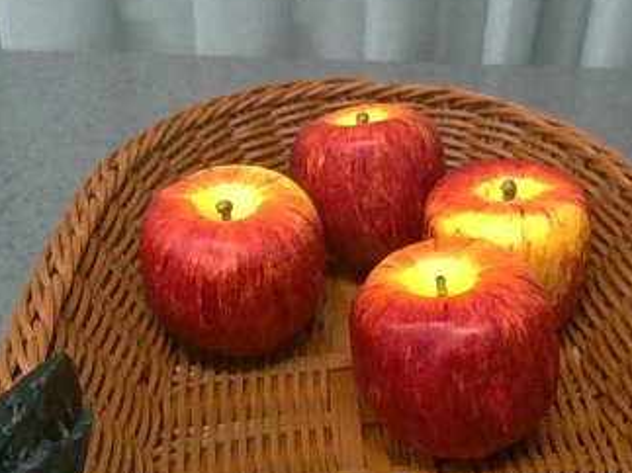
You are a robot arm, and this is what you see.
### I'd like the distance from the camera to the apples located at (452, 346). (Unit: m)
0.239 m

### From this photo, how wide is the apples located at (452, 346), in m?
0.067 m

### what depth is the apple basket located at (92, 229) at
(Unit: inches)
11.7 in

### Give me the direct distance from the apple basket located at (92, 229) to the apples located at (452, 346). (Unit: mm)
144 mm

